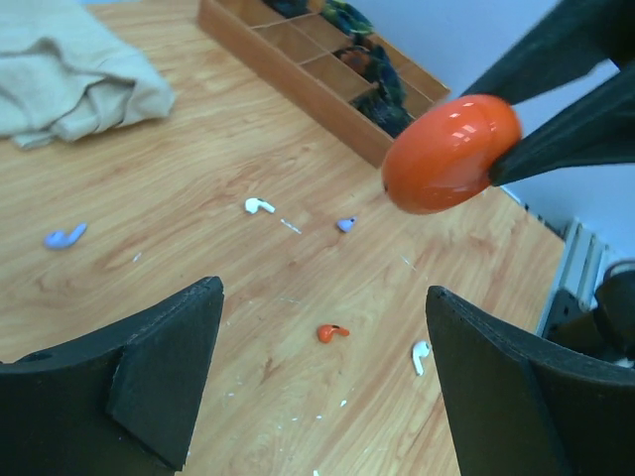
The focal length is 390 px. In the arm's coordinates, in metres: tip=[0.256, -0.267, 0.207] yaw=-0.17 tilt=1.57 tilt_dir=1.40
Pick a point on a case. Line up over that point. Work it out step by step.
Case: at (451, 154)
Going straight down, the gripper lands at: (234, 421)
Error right in the picture ≈ 0.018 m
Error up in the picture ≈ 0.013 m
Picture right, in the arm's axes = (cos(yaw), sin(yaw)) = (cos(-0.17), sin(-0.17)) = (0.986, -0.169)
Picture up, in the arm's axes = (-sin(yaw), cos(yaw)) = (0.169, 0.986)
Move = error right · picture right + error up · picture up = 0.018 · (0.986, -0.169) + 0.013 · (0.169, 0.986) = (0.020, 0.010) m
Goal = tip + move = (0.256, -0.267) + (0.020, 0.010) = (0.276, -0.257) m
Distance to move = √(0.020² + 0.010²) = 0.022 m
Lined up already (within 0.02 m)? 0.022 ≥ 0.02, so no
